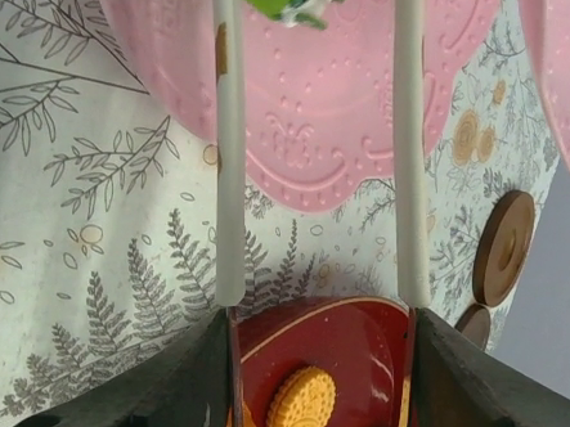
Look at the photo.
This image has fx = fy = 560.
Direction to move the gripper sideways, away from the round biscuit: right.
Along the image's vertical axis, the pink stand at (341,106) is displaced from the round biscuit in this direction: up.
